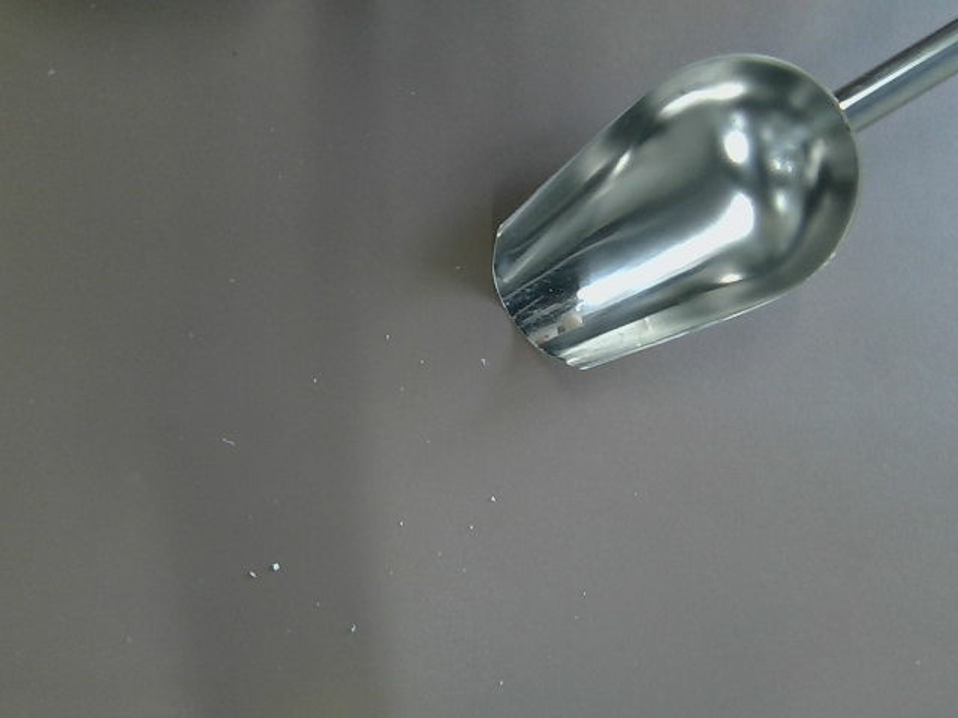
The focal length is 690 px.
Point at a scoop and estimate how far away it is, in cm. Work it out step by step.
Position in the image: (707, 202)
Opposite edges: (669, 80), (810, 273)
Span in pixels = sqrt((810 - 669)^2 + (273 - 80)^2) = 239 px
Physical span ≈ 9.6 cm
Depth = focal length * physical span / span in pixels = 690 * 9.6 / 239 = 27.7 cm
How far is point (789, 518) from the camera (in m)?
0.322
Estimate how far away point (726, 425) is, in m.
0.318
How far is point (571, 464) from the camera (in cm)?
31.6
